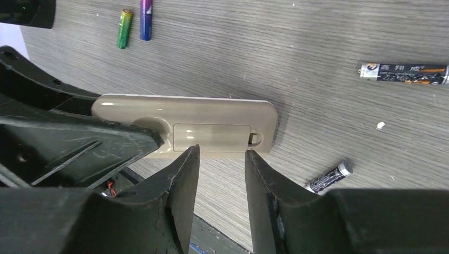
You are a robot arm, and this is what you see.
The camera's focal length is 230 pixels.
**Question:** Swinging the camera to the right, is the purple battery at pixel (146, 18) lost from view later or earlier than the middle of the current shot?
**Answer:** earlier

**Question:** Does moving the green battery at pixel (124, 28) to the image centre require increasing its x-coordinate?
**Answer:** yes

